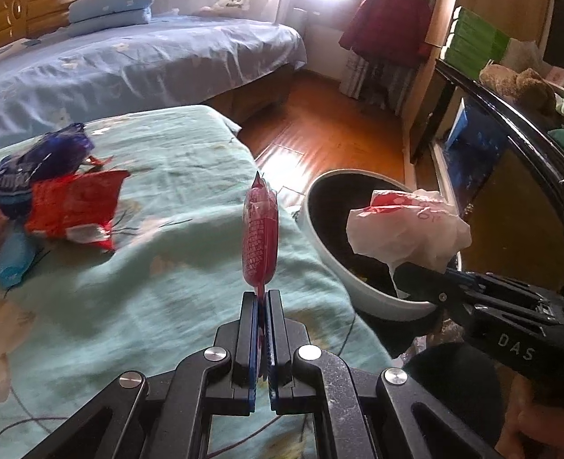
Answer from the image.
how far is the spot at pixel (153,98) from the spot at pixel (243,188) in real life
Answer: From the spot at pixel (243,188) to the spot at pixel (153,98) it is 52.3 cm.
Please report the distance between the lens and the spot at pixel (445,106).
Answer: The spot at pixel (445,106) has a depth from the camera of 91.7 cm.
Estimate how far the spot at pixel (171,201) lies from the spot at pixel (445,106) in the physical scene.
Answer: The estimated distance from the spot at pixel (171,201) to the spot at pixel (445,106) is 114.9 cm.
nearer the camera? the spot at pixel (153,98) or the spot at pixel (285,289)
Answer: Between the spot at pixel (153,98) and the spot at pixel (285,289), the one more in the foreground is the spot at pixel (285,289).
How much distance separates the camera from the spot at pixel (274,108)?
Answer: The spot at pixel (274,108) sits 157.3 cm from the camera.
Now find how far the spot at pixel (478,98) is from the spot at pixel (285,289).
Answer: Straight-line distance, the spot at pixel (285,289) to the spot at pixel (478,98): 81.8 cm.
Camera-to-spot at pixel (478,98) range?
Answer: In this image, the depth of the spot at pixel (478,98) is roughly 58.5 cm.
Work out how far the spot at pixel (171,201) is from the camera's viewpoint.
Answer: The depth of the spot at pixel (171,201) is 22.5 cm.
